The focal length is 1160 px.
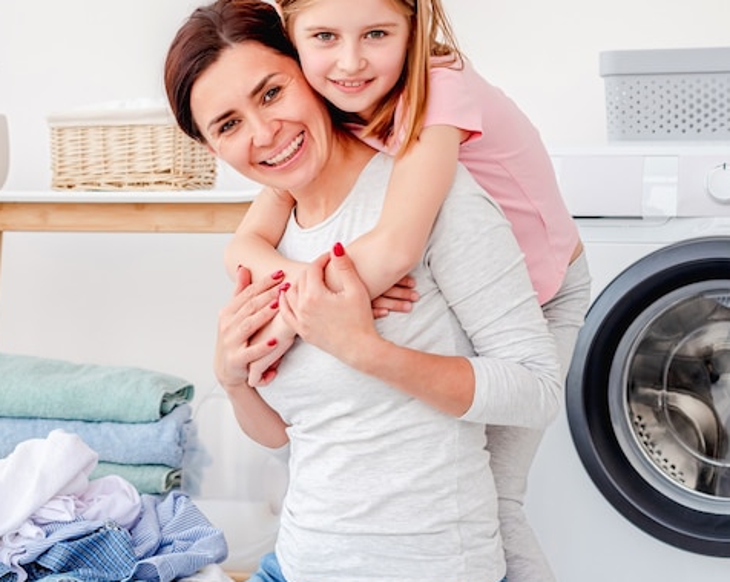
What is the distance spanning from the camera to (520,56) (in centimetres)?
239

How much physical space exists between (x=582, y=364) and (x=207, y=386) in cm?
104

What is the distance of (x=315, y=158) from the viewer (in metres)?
1.14

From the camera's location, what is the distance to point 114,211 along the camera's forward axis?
6.83ft

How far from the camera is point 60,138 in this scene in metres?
2.11

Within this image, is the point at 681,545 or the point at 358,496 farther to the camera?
the point at 681,545

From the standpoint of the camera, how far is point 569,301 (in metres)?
1.41

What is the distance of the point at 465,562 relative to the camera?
3.51 feet

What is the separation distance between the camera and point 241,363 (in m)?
1.15

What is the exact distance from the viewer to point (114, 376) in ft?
6.51

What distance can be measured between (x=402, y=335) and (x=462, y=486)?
0.50 ft

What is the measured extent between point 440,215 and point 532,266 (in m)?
0.24

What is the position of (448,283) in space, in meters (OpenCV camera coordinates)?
(0.08, -0.01, 1.11)

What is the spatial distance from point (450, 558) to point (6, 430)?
1162 mm

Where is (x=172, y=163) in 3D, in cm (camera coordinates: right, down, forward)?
(-34, -22, 203)

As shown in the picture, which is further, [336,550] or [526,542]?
[526,542]

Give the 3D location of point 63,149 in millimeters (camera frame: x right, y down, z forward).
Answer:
(-551, -258, 2107)

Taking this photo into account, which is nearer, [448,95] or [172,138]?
[448,95]

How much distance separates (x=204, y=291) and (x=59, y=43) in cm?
66

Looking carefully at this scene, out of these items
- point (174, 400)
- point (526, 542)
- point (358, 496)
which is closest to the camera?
point (358, 496)

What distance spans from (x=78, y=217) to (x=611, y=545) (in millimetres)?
1084

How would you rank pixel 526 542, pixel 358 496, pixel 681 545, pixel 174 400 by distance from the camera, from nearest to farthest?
pixel 358 496
pixel 526 542
pixel 681 545
pixel 174 400

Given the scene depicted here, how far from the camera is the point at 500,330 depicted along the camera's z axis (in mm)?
1105
